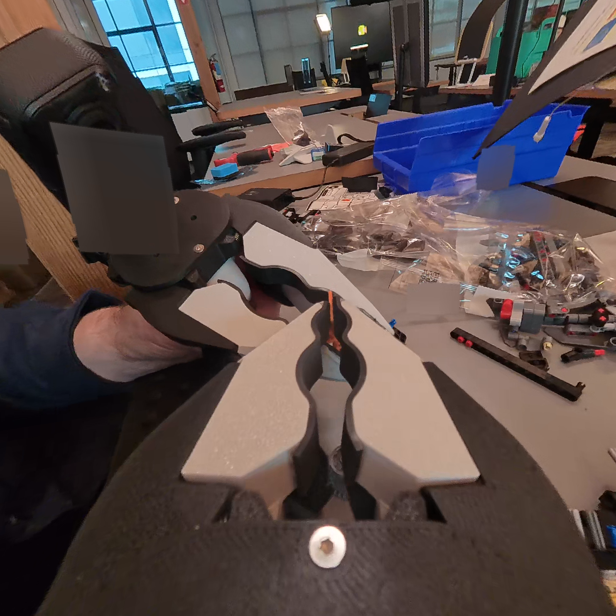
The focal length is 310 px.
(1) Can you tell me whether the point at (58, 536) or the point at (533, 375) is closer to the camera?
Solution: the point at (533, 375)
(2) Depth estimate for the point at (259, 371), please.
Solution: about 3.6 inches
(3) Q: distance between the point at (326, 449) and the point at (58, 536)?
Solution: about 9.8 inches
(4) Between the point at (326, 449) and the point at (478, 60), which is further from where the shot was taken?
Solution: the point at (478, 60)
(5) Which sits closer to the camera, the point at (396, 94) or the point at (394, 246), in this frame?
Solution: the point at (394, 246)
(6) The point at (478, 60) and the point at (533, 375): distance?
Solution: about 126.5 inches
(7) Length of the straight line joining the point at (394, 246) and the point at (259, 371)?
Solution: about 11.9 inches
